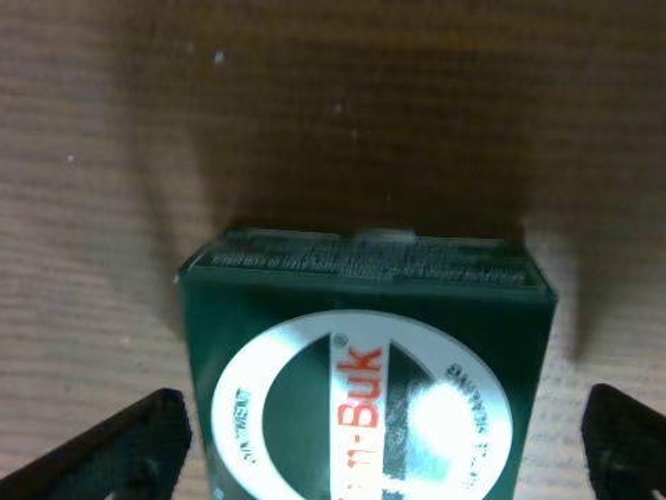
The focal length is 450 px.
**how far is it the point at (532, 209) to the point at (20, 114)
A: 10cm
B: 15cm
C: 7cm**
A

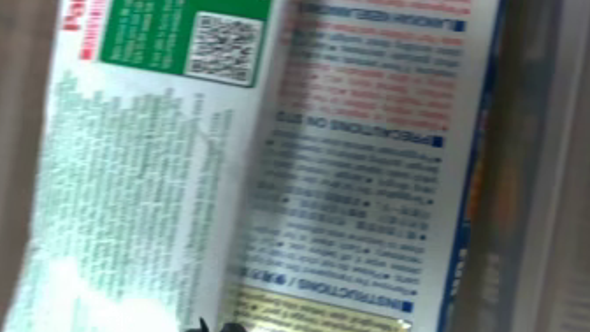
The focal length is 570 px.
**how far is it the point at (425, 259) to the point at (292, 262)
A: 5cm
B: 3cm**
B

